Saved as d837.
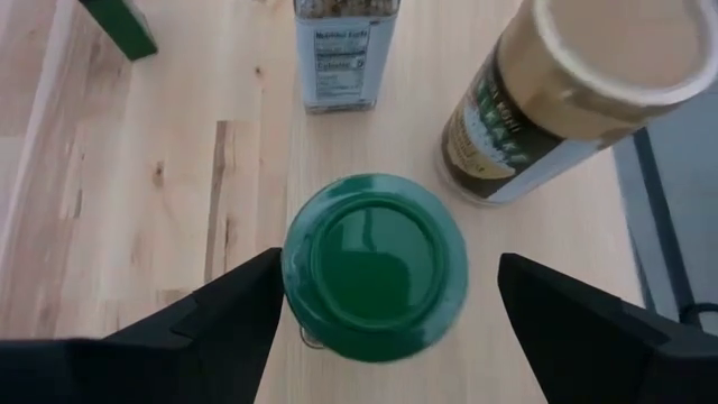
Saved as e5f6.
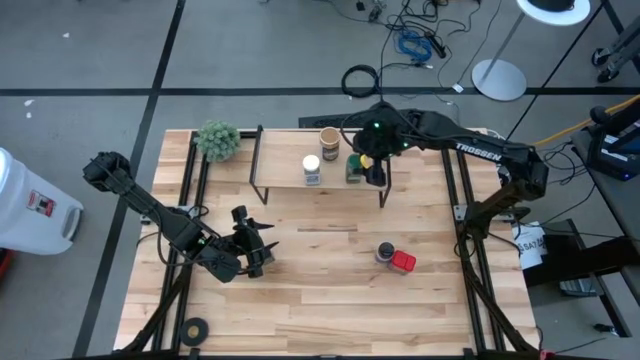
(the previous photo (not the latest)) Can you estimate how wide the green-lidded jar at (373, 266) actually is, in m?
0.044 meters
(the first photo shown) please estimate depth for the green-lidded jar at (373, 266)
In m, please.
0.084 meters
